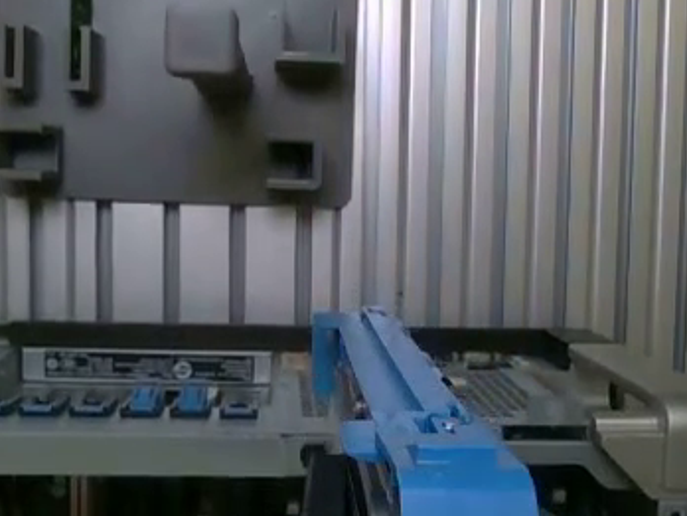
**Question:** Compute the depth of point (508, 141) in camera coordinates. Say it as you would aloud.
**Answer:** forty-seven centimetres

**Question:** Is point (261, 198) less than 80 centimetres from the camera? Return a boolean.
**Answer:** true

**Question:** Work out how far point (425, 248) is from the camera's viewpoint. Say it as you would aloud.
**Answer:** forty-seven centimetres

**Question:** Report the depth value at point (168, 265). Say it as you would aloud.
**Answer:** forty-six centimetres

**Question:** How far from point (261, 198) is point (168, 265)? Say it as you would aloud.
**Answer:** seven centimetres

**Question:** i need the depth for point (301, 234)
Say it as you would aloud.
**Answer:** forty-six centimetres

